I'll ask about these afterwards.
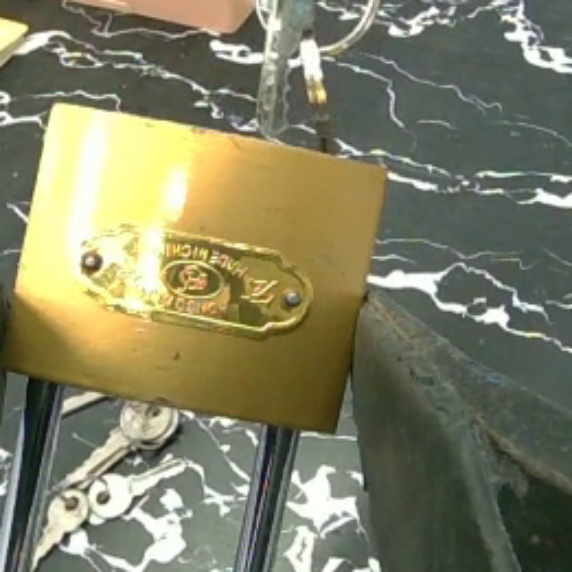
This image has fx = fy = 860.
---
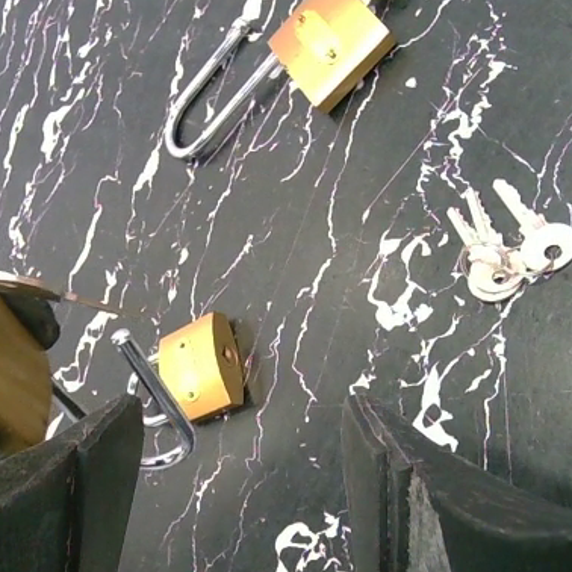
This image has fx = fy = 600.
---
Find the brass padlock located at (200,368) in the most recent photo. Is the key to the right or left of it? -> right
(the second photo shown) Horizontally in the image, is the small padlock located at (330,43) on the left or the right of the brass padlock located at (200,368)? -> right
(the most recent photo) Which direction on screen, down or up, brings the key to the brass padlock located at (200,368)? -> down
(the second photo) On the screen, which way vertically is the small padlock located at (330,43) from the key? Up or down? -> up
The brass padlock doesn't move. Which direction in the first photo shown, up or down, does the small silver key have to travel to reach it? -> up
